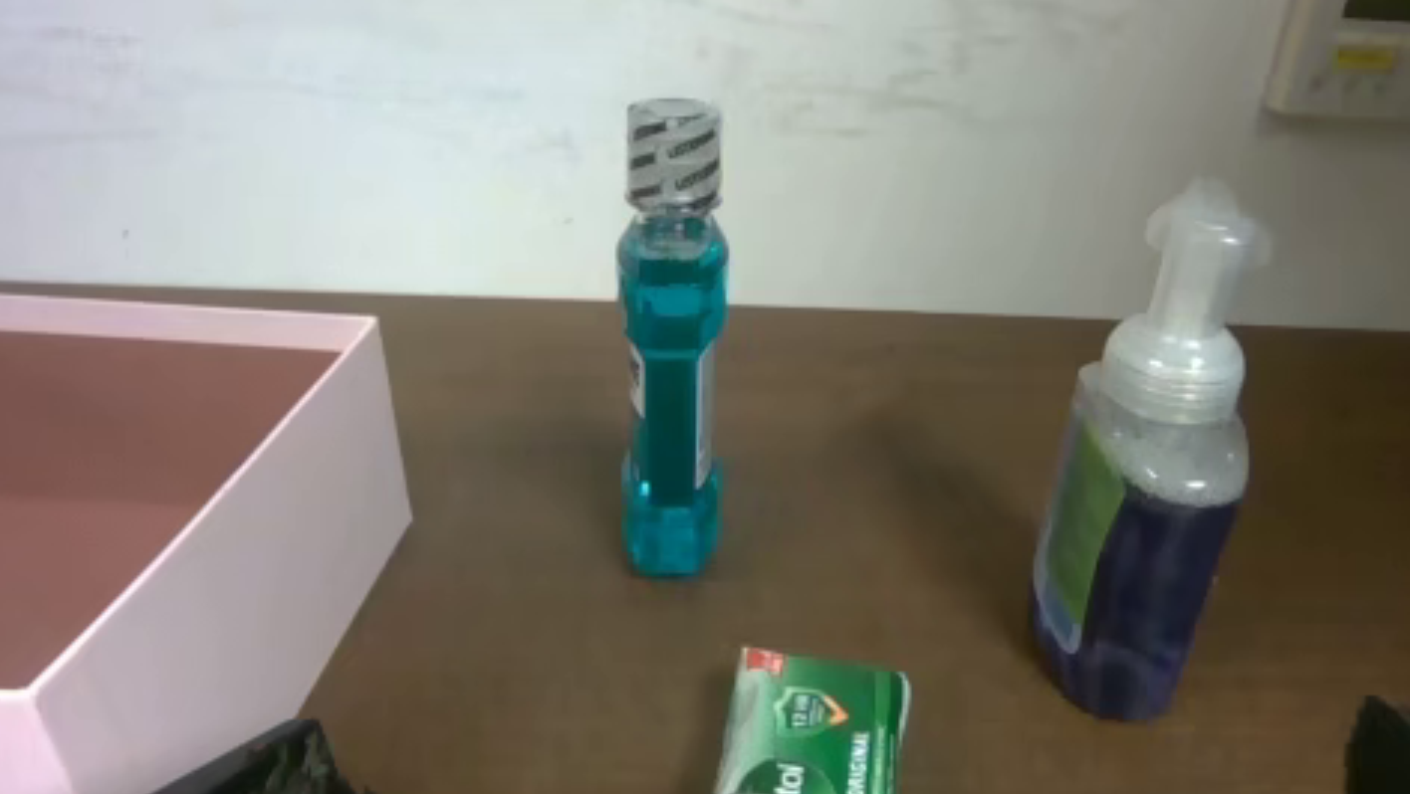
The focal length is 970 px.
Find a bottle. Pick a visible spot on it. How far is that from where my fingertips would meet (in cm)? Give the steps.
Where the fingertips would meet: at (801, 773), depth ≈ 9.5 cm
Bottle: at (1154, 464), depth ≈ 29.5 cm
Ahead = object depth - fingertip depth = 29.5 - 9.5 = 20.0 cm
Right of the fingertips ≈ 10.7 cm
Down from the fingertips ≈ -2.1 cm
Total distance = √(ahead² + right² + down²) = √(20.0² + 10.7² + (-2.1)²) = 22.8 cm
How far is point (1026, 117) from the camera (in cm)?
58.0
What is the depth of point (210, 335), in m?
0.359
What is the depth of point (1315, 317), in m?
0.660
